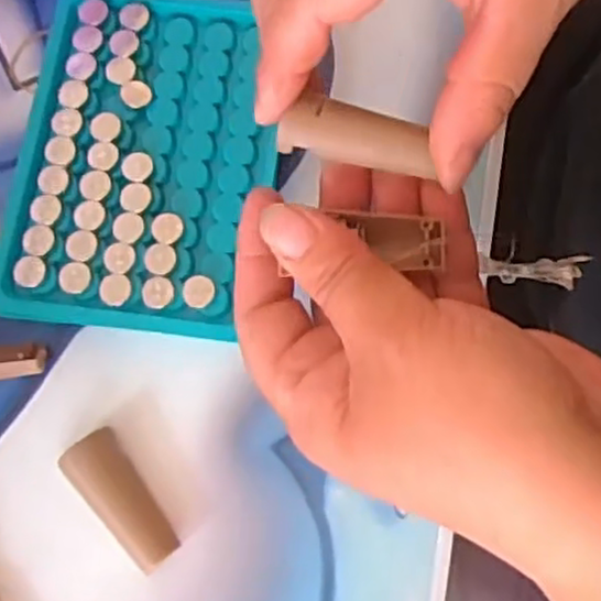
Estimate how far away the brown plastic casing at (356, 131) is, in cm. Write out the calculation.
Opposite edges: (278, 122), (430, 153)
True span: about 4.5 cm
Span in pixels = sqrt((430 - 278)^2 + (153 - 122)^2) = 155 px
Focal length: about 780 px
Distance from the camera = focal length * true span / span in pixels = 780 * 4.5 / 155 = 22.6 cm
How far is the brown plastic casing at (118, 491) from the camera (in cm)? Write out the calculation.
Opposite edges: (79, 440), (165, 559)
True span: about 5.0 cm
Span in pixels = sqrt((165 - 79)^2 + (559 - 440)^2) = 147 px
Distance from the camera = focal length * true span / span in pixels = 780 * 5.0 / 147 = 26.5 cm
